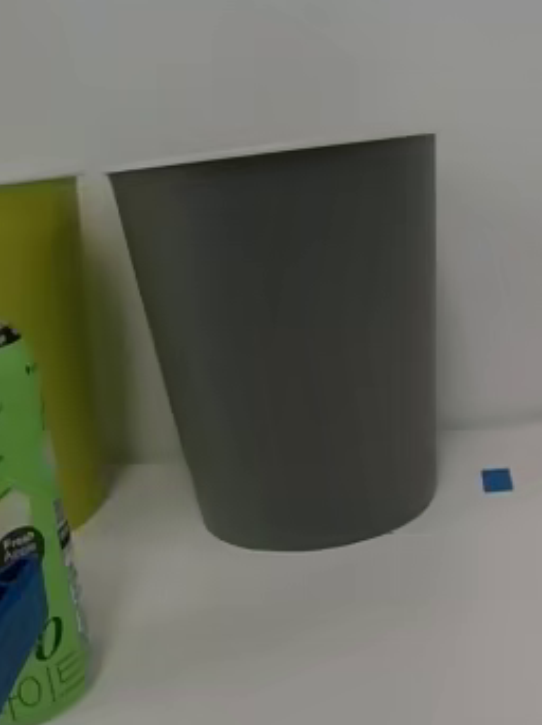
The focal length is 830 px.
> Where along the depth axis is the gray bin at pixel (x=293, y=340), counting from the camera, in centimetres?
~45.0 centimetres
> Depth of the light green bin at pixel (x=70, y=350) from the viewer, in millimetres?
~556 millimetres
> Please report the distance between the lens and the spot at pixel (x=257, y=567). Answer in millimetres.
~482 millimetres
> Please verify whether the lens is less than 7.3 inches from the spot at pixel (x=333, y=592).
No
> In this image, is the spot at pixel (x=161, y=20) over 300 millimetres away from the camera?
Yes
